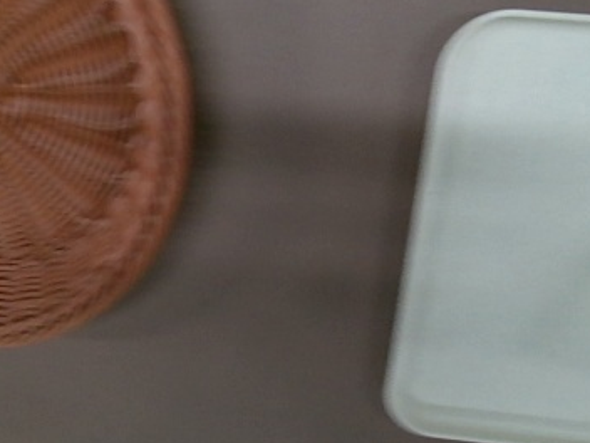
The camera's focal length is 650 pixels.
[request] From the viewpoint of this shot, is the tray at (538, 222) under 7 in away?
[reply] No.
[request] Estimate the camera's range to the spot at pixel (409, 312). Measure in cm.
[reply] Approx. 41.4 cm.
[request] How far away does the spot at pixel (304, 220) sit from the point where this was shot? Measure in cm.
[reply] Approx. 40.1 cm.
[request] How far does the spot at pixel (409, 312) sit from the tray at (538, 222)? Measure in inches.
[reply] Approx. 3.7 in.
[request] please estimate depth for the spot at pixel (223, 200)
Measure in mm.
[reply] Approx. 399 mm.
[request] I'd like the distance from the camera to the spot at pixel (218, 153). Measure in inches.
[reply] Approx. 15.3 in.
